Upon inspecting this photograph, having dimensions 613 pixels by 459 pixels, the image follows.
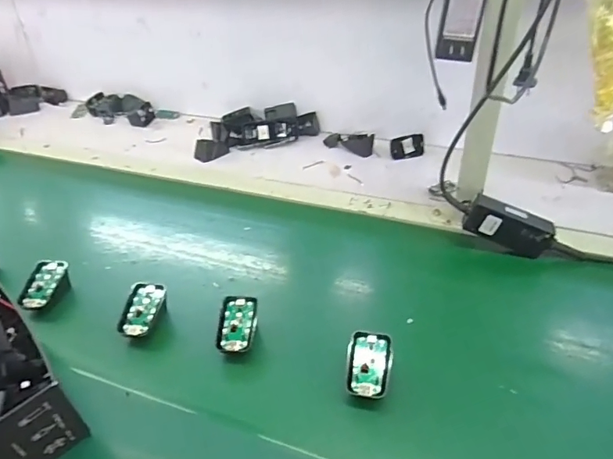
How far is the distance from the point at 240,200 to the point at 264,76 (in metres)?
0.401

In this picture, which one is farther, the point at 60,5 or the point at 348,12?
the point at 60,5

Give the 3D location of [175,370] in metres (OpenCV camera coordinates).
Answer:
(-0.154, 0.167, 0.549)

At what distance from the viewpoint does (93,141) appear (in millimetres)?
1039

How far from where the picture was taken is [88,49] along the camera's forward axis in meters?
1.160

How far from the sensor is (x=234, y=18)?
102.7 centimetres

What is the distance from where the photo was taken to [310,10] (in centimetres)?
96.0

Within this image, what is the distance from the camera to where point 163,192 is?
0.839 meters

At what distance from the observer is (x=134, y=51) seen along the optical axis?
1.116 m

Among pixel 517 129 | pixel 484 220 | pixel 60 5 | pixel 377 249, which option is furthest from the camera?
pixel 60 5

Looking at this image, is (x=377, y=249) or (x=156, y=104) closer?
(x=377, y=249)

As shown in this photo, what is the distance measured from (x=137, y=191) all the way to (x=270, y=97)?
403 mm

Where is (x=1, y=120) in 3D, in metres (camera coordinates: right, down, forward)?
(-0.765, -0.274, 1.179)

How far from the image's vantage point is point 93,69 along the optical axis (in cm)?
119.5

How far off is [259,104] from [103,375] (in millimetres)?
737

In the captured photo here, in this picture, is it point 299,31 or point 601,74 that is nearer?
point 601,74

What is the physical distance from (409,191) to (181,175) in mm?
436

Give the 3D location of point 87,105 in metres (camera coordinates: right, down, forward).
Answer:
(-0.551, -0.313, 1.178)

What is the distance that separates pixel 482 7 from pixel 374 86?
41.8 cm

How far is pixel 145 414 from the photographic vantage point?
49.7cm

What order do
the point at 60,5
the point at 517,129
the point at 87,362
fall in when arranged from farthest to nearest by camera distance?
the point at 60,5
the point at 517,129
the point at 87,362

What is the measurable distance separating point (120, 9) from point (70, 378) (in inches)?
35.31

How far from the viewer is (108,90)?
120.3 centimetres
